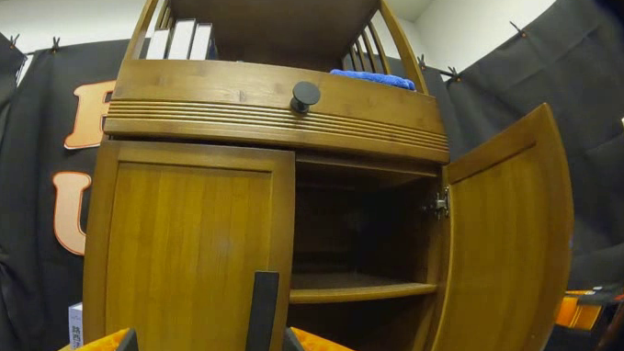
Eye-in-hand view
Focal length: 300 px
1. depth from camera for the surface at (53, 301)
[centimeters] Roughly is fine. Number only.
63
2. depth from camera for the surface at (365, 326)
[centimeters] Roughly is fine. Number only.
62
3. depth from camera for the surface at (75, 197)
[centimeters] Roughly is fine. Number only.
70
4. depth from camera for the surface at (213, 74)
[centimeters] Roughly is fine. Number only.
39
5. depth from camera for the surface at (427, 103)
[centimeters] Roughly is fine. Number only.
49
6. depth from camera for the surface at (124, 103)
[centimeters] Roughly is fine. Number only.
34
